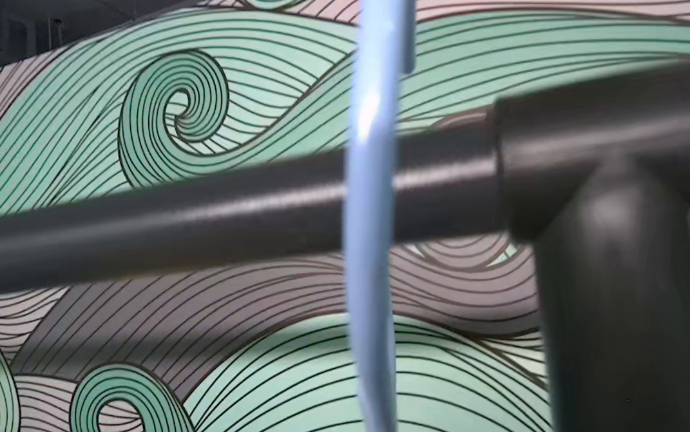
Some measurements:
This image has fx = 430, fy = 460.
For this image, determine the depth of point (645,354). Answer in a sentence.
Point (645,354) sits about 0.054 meters away.

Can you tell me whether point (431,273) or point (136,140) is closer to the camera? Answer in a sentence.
The closer one is point (431,273).

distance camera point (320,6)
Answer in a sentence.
The camera is 0.406 meters from point (320,6).

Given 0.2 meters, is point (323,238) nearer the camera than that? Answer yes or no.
Yes.

